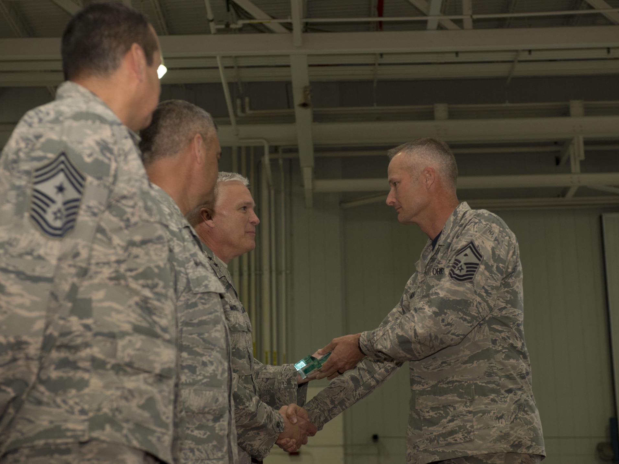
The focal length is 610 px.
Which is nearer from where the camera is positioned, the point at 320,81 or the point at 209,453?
the point at 209,453

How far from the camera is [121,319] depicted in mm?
1228

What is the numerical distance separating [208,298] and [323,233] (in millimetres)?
5702

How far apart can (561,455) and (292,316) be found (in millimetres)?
3364

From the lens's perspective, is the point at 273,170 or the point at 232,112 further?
the point at 273,170

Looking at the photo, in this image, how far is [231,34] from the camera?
534 centimetres

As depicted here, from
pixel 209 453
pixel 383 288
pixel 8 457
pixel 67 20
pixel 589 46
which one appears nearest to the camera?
pixel 8 457

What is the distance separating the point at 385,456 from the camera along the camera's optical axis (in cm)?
693

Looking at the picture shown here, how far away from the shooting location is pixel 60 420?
3.79ft

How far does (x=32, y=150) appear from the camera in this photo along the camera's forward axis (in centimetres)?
120

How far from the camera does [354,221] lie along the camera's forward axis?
24.5 ft

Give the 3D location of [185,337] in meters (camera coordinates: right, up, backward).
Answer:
(-0.32, -0.27, -1.58)

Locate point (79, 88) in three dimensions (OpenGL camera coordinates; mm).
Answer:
(-513, 320, -1367)

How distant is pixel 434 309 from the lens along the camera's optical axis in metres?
2.44

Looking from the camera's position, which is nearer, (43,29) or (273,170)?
(43,29)

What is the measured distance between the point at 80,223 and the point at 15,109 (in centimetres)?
689

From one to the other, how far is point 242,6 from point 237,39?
38 cm

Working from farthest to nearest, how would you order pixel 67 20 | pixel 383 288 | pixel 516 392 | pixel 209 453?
1. pixel 383 288
2. pixel 67 20
3. pixel 516 392
4. pixel 209 453

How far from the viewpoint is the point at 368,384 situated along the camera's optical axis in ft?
10.8

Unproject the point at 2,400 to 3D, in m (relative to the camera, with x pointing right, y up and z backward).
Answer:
(-0.57, -0.31, -1.14)

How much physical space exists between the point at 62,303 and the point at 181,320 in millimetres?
448

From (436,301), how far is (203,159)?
1.15 metres

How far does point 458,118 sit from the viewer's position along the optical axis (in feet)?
21.7
